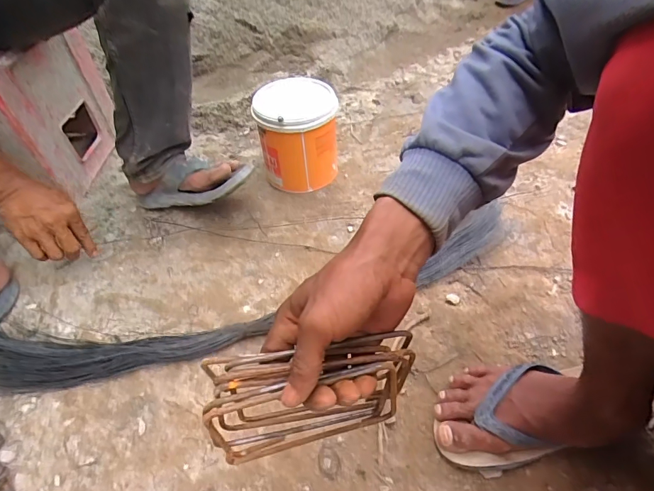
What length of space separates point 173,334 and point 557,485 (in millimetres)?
532

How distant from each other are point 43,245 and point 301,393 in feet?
1.890

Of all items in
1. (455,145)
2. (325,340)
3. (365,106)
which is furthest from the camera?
(365,106)

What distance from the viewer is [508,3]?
58.44 inches

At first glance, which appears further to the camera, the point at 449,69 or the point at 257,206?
the point at 449,69

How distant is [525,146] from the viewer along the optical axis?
329mm

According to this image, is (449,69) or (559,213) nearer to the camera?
(559,213)

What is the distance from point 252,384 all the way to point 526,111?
0.960ft

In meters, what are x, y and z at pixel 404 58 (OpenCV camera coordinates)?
(0.232, -0.558, 1.216)

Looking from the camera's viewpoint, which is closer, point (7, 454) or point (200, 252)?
point (7, 454)

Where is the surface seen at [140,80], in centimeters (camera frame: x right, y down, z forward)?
(-28.7, -25.4, 62.7)

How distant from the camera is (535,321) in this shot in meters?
0.594

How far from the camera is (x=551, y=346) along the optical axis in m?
0.566

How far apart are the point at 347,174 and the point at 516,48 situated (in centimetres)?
56.8

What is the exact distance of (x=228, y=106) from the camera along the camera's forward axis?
1.045 metres

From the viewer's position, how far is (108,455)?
51.4 cm

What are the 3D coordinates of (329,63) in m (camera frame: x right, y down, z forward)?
(0.007, -0.508, 1.137)

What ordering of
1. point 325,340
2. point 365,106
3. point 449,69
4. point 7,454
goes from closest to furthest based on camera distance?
1. point 325,340
2. point 7,454
3. point 365,106
4. point 449,69

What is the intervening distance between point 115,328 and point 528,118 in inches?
24.80

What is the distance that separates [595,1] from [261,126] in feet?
1.989

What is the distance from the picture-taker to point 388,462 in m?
0.483

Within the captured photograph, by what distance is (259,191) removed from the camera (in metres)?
0.865

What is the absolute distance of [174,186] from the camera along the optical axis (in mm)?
762
